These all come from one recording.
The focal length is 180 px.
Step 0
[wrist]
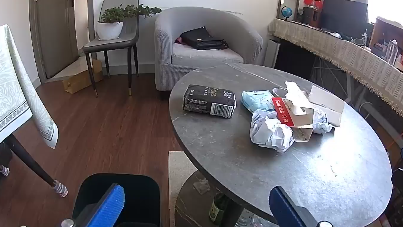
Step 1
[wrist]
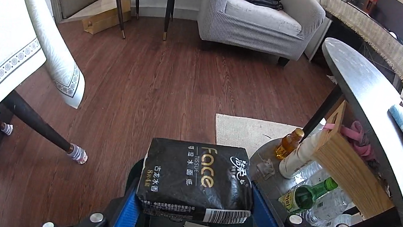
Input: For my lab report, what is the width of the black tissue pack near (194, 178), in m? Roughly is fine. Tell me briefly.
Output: Around 0.07 m across.
